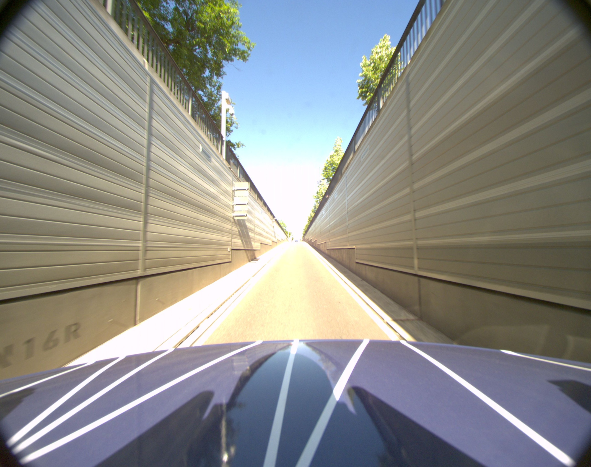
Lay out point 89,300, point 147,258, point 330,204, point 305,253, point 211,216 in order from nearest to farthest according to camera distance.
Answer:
point 89,300, point 147,258, point 211,216, point 330,204, point 305,253

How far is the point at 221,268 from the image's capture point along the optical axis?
7.57 m

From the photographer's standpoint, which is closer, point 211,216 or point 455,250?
point 455,250

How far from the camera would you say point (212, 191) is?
6767mm

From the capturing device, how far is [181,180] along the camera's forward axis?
196 inches

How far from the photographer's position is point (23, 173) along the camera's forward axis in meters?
2.12

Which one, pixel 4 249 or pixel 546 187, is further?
pixel 4 249

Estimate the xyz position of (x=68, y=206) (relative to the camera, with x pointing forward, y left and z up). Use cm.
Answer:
(254, 279, 37)

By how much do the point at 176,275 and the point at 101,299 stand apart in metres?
1.82

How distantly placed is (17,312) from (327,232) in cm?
1313

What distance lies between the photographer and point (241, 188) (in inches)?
351

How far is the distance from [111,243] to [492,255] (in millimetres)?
4936

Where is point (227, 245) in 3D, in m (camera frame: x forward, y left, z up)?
(8.14, 2.72, -0.37)

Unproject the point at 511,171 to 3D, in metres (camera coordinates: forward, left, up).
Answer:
(1.99, -2.06, 0.61)

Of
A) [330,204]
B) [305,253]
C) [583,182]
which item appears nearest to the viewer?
[583,182]

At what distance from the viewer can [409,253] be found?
3.79 m

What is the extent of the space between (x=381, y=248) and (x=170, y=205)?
5015 mm

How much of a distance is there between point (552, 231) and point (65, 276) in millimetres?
4950

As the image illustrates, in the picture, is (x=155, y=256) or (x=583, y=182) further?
(x=155, y=256)

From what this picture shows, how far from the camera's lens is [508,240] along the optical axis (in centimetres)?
203

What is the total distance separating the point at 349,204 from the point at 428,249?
16.7 feet

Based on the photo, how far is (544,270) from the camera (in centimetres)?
172

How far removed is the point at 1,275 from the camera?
1970 millimetres
